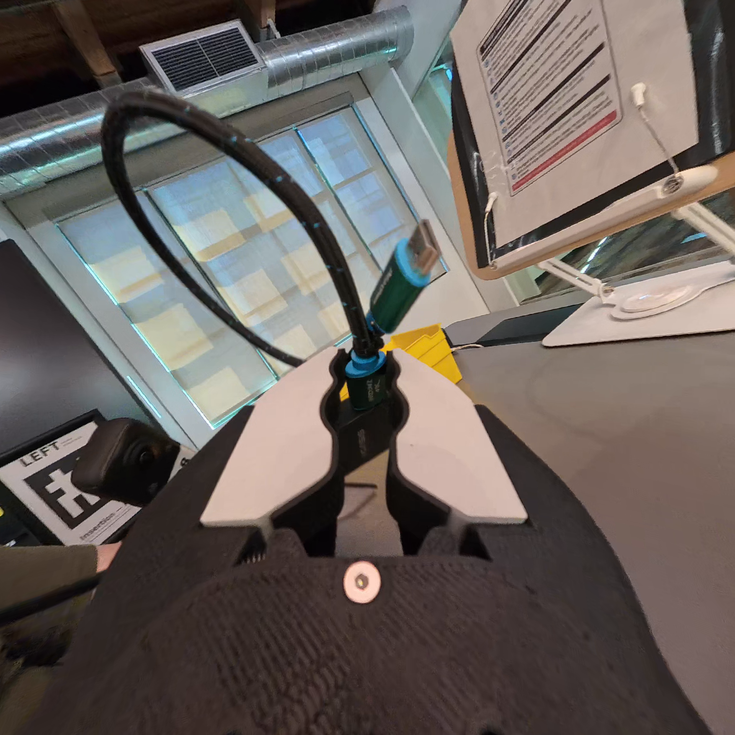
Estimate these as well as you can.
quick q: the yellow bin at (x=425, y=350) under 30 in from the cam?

yes

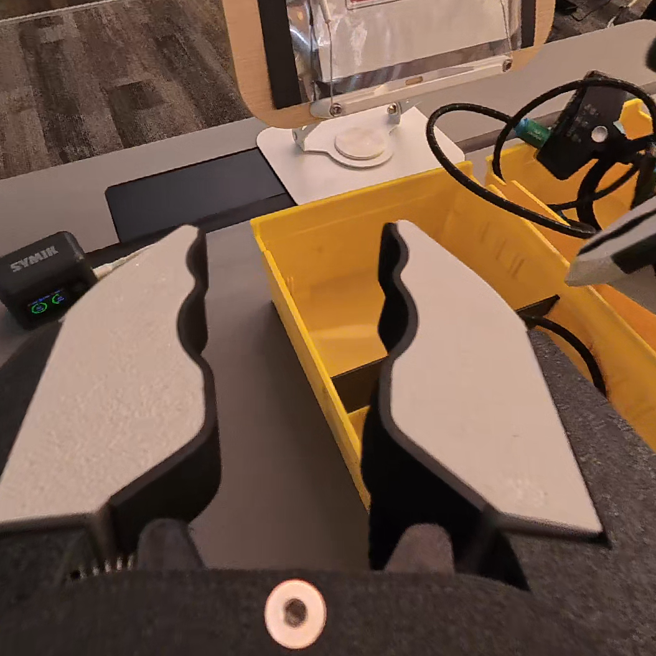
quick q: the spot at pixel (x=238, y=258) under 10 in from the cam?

no

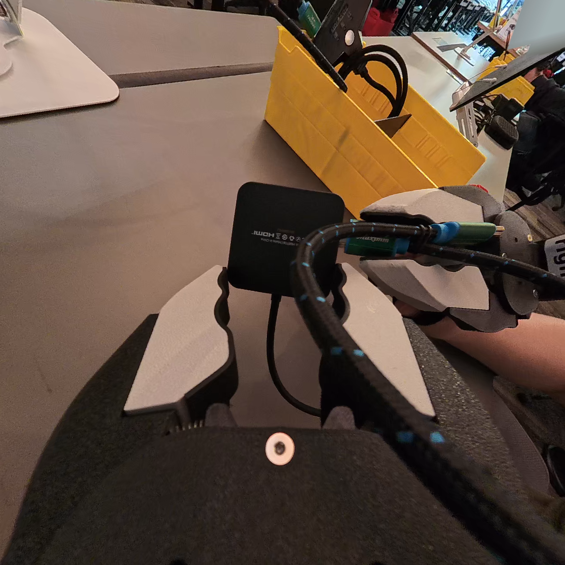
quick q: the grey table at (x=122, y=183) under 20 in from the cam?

yes

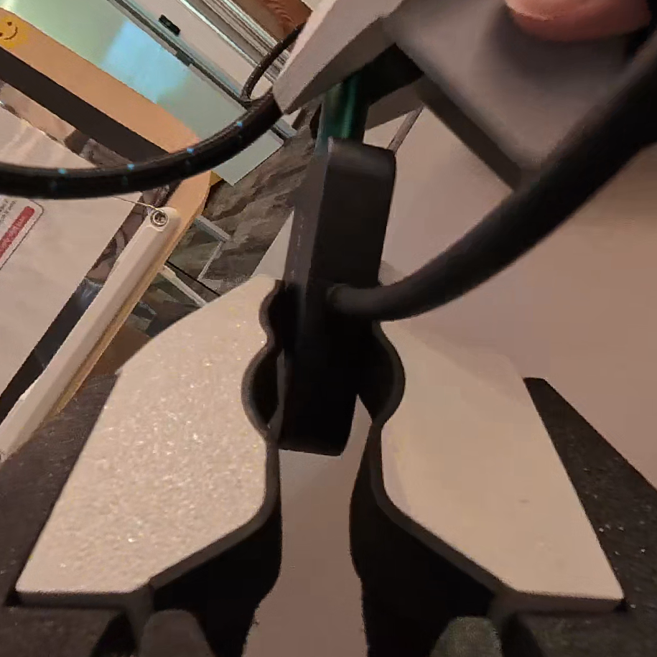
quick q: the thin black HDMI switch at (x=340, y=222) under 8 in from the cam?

yes

